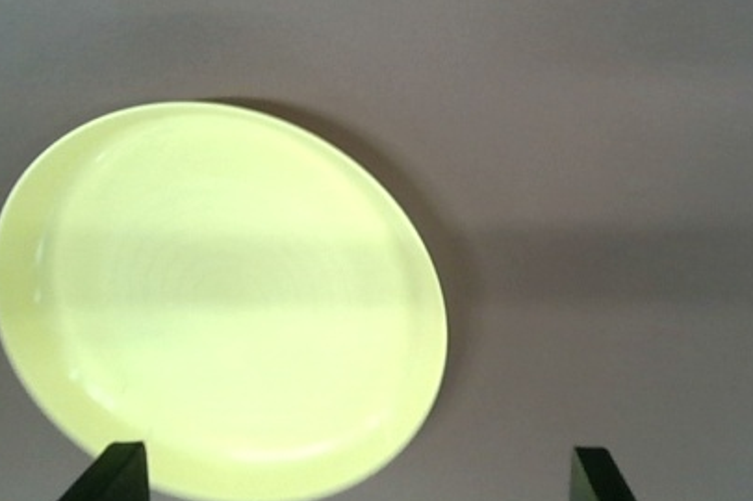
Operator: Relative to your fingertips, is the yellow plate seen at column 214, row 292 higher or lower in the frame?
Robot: higher
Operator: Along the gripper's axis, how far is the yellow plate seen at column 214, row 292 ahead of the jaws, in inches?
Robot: about 5.4 in
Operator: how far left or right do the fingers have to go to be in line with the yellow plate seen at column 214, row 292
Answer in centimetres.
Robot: 7.1 cm left
